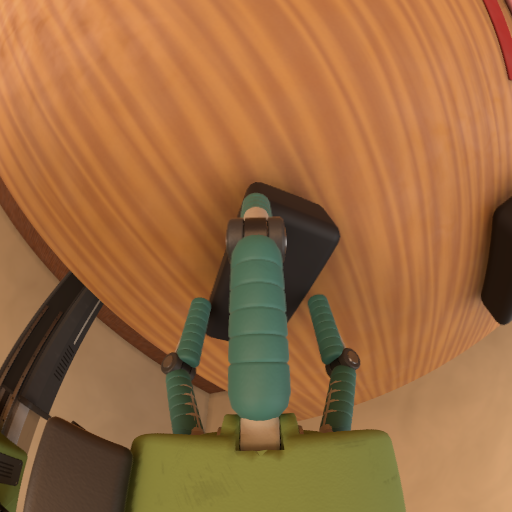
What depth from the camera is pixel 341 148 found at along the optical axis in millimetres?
148

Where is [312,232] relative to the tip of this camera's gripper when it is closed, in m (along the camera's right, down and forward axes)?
(0.029, -0.029, -0.010)

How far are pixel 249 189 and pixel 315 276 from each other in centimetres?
6.9

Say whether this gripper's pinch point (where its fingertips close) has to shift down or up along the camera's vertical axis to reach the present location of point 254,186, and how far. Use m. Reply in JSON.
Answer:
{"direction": "up", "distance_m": 0.060}

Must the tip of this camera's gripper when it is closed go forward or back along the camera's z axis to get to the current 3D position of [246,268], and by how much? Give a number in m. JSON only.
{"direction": "back", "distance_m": 0.078}

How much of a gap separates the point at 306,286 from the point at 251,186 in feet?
0.24

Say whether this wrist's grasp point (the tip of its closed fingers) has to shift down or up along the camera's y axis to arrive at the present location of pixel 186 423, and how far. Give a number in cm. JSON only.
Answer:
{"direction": "down", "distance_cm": 5.4}

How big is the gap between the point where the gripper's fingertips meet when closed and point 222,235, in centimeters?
7.3

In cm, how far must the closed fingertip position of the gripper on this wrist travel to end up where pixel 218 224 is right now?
7.4

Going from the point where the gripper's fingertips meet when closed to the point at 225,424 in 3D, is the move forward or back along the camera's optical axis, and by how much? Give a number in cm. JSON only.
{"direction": "back", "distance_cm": 9.4}

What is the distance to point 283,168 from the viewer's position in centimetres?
15.8

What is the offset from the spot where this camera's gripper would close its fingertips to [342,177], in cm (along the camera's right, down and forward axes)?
(6.6, -7.7, 2.9)

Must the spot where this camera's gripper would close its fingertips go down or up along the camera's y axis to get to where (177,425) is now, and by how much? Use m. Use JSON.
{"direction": "down", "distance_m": 0.055}

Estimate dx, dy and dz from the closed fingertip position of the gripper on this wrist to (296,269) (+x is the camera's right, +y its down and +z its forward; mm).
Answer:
(23, -8, 3)

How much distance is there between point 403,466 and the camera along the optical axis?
71.6cm

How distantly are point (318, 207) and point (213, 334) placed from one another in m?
0.12

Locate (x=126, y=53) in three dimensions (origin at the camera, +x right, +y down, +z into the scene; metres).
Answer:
(-0.096, -0.150, 0.101)

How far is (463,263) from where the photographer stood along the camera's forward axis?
0.21 meters

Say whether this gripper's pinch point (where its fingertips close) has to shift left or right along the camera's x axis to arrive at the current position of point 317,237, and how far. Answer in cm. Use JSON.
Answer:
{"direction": "right", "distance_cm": 3.3}

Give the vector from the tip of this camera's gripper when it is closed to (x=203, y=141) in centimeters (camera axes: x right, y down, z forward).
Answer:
(-3.9, -9.8, 1.4)
